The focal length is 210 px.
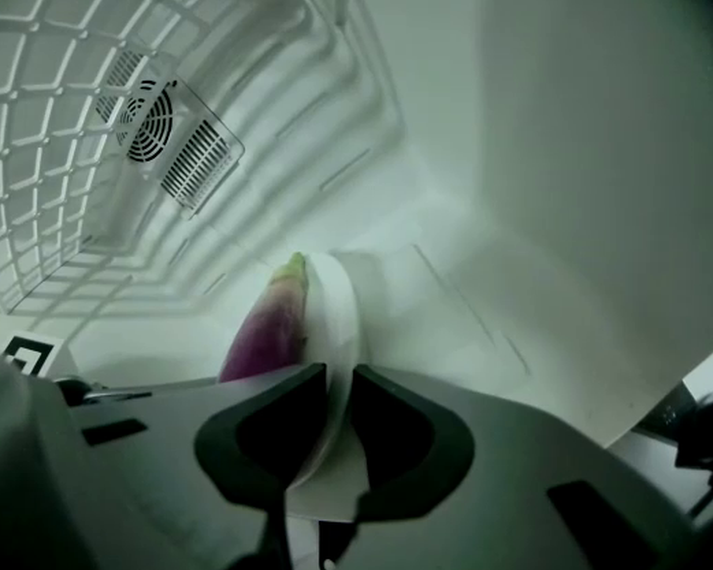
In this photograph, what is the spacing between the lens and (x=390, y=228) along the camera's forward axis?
191 millimetres

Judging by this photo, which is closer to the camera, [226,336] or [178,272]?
[178,272]

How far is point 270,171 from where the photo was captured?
15.8cm

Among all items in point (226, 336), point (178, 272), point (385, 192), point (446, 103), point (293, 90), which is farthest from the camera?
point (226, 336)

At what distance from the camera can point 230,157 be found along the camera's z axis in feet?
0.472

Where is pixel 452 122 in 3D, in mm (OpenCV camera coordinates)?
(56, -89, 92)

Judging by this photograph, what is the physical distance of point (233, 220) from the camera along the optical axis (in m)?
0.180

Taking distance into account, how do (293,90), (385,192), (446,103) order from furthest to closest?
(385,192) → (293,90) → (446,103)

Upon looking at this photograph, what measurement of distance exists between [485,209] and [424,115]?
0.073m

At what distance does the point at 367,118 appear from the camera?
0.139 m

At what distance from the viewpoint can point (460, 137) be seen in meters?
0.095

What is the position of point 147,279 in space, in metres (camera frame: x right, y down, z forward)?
(-0.278, -0.001, 0.199)

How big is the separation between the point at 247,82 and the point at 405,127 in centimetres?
13.5

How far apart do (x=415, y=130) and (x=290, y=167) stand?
0.108 m

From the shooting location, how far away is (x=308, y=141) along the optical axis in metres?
0.147

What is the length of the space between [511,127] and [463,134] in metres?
0.034

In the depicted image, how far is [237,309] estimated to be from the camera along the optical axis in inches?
9.71

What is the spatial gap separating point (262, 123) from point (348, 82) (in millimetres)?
78

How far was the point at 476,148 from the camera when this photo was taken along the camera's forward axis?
90mm

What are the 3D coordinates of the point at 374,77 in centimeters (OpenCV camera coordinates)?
(1.7, -15.1, 11.0)

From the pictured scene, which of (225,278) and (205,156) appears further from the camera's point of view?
(225,278)

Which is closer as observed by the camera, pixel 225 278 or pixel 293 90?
pixel 293 90

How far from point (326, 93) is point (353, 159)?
59 millimetres
